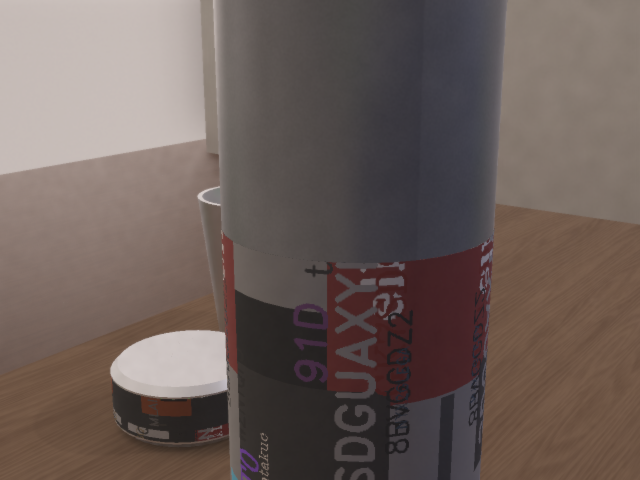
The can at x=173, y=389 is at a depth of 41.5 cm.
The actual distance between pixel x=344, y=293 and the can at x=173, y=389 is close to 21.8 cm.
Of pixel x=575, y=269 and pixel x=288, y=282, the one in front from the camera's view is pixel x=288, y=282.
Seen from the camera, of pixel x=344, y=293 and pixel x=84, y=335 the further one is pixel x=84, y=335.
As far as I can tell, pixel x=408, y=306 is 22.6 cm from the camera.
Measured from the camera, pixel x=65, y=175 is 503.2 cm away.
The picture puts pixel x=86, y=162 at a depth of 546.6 cm.
